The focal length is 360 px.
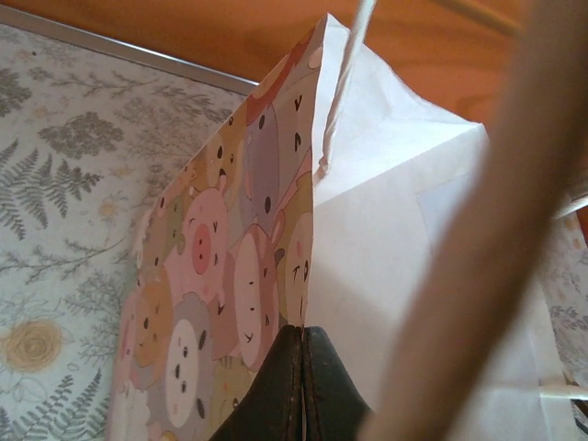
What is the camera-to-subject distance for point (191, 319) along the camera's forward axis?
176 millimetres

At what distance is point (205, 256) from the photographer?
0.575ft

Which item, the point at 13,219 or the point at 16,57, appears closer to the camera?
the point at 13,219

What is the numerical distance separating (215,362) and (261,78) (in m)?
0.44

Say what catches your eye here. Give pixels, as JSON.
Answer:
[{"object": "bag handle", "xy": [477, 257]}]

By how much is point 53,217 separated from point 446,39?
0.49m

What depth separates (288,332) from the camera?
0.09m

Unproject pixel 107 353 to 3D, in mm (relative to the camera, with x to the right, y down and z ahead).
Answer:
(-161, 115, 306)

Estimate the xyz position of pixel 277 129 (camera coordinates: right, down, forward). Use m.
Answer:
(-0.007, -0.035, 0.140)

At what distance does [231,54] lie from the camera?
18.34 inches

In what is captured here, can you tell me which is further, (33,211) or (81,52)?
(81,52)

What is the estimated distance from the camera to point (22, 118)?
34.7 cm

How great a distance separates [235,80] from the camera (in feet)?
1.57

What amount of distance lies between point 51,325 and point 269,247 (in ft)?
0.89

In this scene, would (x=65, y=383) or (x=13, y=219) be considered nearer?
(x=65, y=383)

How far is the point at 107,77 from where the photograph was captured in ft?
1.31

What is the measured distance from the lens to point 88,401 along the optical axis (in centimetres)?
28.9

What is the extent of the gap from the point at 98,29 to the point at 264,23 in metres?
0.20
